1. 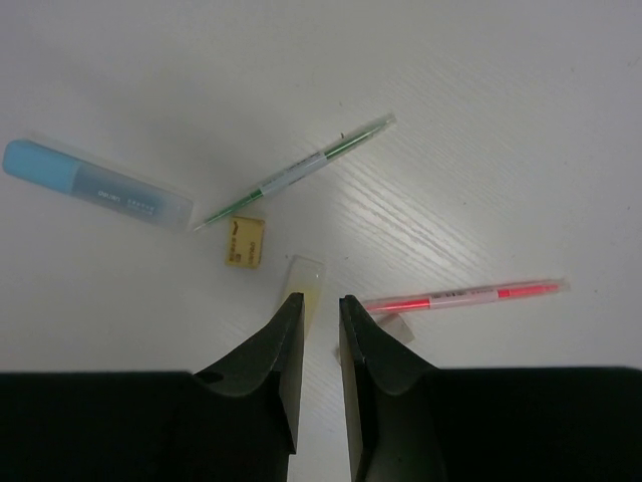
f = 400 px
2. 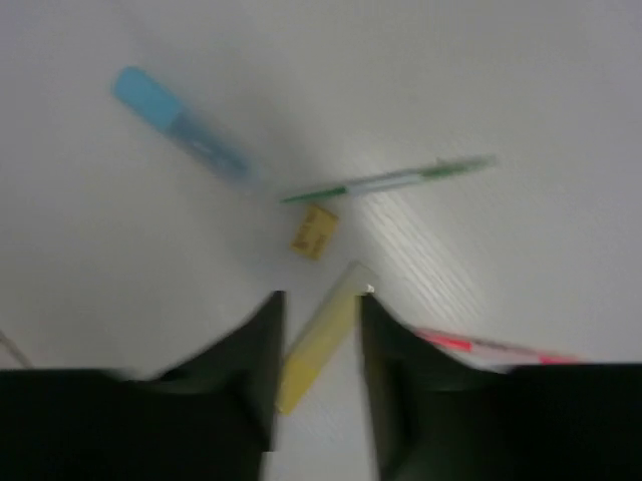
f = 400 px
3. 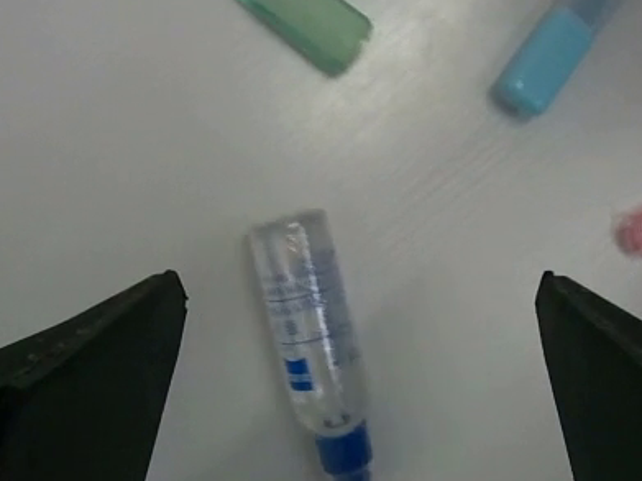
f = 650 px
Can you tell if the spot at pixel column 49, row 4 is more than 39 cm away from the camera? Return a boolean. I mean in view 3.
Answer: False
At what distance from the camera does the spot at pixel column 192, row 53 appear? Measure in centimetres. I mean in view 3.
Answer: It's about 27.3 cm away.
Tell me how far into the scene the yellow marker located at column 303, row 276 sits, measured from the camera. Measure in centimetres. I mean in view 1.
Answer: 27.5 cm or so.
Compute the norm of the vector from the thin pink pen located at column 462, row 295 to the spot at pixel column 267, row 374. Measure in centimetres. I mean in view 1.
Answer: Straight line: 22.7 cm.
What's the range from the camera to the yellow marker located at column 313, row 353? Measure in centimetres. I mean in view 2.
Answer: The depth is 27.1 cm.
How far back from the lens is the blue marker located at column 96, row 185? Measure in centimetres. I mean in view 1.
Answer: Looks like 25.4 cm.
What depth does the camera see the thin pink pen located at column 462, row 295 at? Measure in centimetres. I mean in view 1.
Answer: Depth: 27.6 cm.
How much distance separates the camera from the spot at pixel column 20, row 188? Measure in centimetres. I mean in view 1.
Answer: The camera is 26.5 cm from the spot at pixel column 20, row 188.
